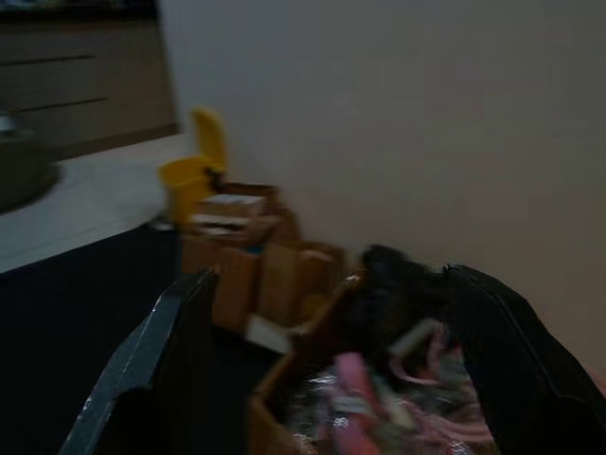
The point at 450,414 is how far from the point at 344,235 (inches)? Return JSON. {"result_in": 21.3}
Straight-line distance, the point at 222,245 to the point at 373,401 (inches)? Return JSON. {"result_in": 23.1}
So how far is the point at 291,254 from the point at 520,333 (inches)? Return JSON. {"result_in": 35.1}
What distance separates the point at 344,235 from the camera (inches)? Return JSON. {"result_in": 42.1}
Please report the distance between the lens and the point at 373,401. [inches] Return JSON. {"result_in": 24.0}
